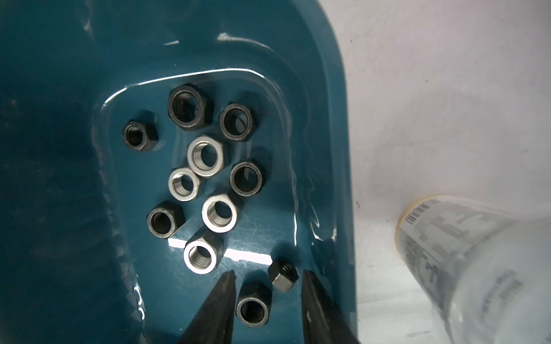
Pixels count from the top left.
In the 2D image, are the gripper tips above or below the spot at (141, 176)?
below
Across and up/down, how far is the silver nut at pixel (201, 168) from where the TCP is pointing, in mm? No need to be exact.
45 to the left / 35 up
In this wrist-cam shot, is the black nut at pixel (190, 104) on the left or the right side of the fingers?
left
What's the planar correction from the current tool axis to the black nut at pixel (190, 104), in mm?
51 to the left / 69 up
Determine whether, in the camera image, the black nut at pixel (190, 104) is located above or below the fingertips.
above
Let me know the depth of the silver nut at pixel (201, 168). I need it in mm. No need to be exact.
122
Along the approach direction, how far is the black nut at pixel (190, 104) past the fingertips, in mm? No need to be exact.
61
